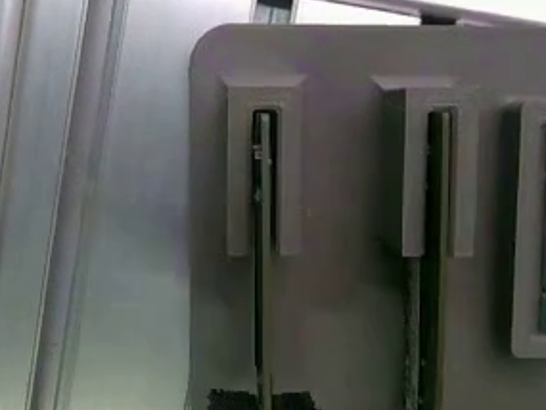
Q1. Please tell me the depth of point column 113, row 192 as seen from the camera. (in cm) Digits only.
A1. 18.1

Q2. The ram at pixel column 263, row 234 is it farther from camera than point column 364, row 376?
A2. no

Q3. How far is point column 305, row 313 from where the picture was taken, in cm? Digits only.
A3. 17.9

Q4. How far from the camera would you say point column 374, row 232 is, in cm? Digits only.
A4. 17.8

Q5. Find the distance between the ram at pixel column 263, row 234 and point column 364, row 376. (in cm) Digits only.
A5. 5.0

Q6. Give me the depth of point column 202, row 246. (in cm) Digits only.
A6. 17.7

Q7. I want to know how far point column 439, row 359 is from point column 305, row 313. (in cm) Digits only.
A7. 3.6

